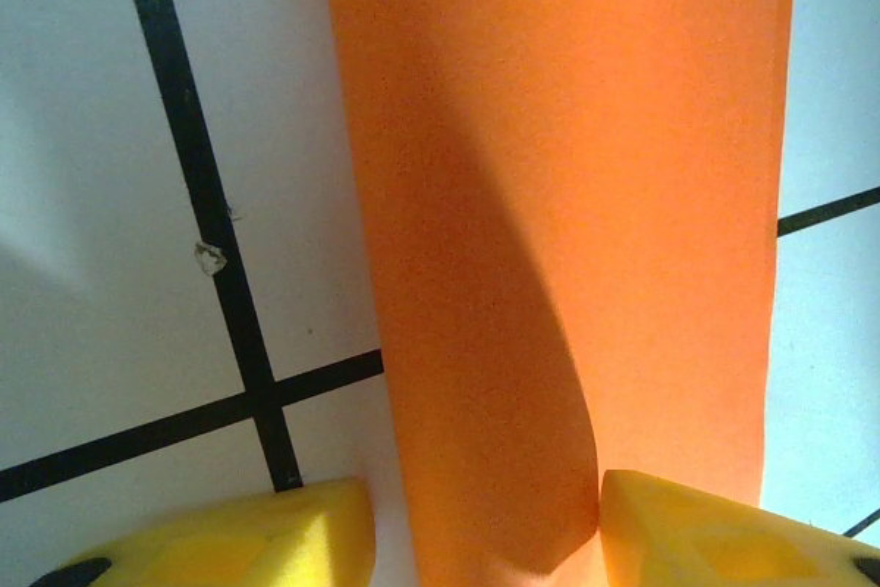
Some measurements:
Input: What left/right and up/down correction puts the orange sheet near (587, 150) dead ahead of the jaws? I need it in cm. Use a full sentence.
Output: To line the gripper up with the orange sheet, it should move 1.7 cm right and 5.1 cm up.
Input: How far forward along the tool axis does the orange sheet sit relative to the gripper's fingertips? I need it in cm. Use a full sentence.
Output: The approach-axis offset between the TCP and the orange sheet is 2.3 cm.
